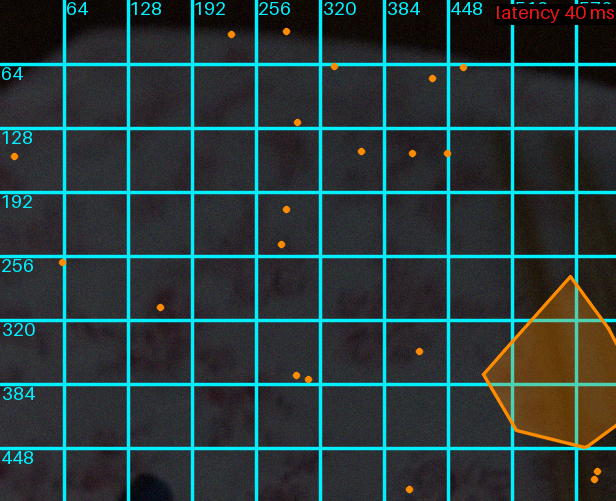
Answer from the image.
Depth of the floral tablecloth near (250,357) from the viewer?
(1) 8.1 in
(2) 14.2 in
(1) 8.1 in
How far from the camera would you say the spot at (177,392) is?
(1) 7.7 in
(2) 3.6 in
(1) 7.7 in
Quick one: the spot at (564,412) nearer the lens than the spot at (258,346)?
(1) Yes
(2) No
(1) Yes
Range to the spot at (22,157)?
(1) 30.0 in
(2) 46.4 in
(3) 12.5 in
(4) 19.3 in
(3) 12.5 in
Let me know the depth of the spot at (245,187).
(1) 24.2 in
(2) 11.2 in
(2) 11.2 in
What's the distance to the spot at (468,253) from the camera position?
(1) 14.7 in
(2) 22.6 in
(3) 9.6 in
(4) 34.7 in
(3) 9.6 in
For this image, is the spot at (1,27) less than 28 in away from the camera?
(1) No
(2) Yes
(1) No
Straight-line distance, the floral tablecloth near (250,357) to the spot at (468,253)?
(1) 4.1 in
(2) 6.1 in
(1) 4.1 in
